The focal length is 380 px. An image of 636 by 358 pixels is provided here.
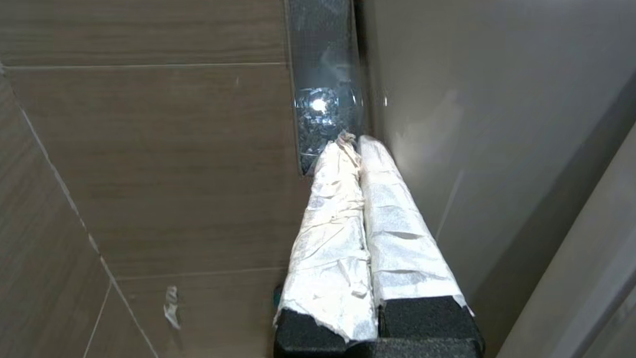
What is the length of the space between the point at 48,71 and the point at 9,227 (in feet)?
0.482

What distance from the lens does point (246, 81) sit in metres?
0.371

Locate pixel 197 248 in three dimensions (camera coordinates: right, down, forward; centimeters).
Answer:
(-16.2, 9.4, 51.8)

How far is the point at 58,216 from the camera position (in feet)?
1.378

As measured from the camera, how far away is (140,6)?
318mm

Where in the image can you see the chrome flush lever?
(320, 61)

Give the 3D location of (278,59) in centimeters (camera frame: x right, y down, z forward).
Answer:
(-3.7, -11.3, 36.1)

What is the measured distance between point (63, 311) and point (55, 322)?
17 millimetres

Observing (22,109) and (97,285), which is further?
(97,285)

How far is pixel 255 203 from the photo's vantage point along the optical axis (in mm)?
474

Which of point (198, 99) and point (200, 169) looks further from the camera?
point (200, 169)

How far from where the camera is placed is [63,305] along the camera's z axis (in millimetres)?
424

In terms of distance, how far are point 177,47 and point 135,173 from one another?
161mm

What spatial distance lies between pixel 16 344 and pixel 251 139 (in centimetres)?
28.9

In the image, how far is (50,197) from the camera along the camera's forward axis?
0.407 metres

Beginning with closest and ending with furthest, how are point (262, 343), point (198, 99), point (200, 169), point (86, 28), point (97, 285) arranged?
point (86, 28)
point (198, 99)
point (200, 169)
point (97, 285)
point (262, 343)

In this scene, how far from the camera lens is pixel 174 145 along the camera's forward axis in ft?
1.345

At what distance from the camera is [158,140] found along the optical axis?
0.404 metres
